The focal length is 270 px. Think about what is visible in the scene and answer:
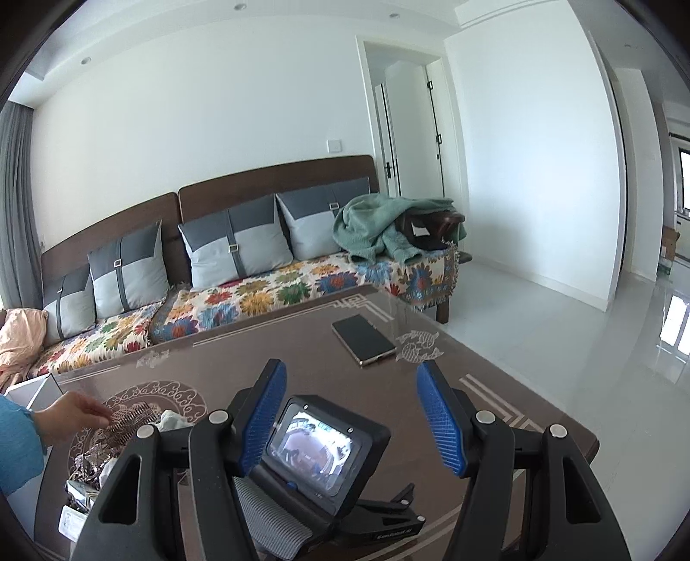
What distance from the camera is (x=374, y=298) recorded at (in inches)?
27.62

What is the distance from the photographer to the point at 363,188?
156.2cm

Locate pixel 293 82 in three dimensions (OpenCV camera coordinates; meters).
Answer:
(-0.386, -1.456, 1.343)

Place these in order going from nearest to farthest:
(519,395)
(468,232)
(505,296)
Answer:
(519,395)
(505,296)
(468,232)

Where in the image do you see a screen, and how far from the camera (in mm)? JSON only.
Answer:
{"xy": [317, 449], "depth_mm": 166}

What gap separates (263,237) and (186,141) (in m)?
0.871

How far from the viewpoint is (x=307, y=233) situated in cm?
142.0

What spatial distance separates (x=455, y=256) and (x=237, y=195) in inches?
49.65

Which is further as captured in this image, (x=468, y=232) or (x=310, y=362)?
(x=468, y=232)

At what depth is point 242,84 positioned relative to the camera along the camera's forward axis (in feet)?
4.013

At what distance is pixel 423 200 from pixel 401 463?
124.5 cm

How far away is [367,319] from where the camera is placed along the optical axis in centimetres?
57.9

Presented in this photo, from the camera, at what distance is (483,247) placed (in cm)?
218.5

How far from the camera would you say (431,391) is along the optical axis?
95 mm

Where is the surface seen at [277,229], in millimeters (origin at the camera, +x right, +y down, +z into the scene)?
(-397, -368, 1392)

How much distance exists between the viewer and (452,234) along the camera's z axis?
140.1cm

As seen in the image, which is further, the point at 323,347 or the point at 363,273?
the point at 363,273

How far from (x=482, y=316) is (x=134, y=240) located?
213.1 centimetres
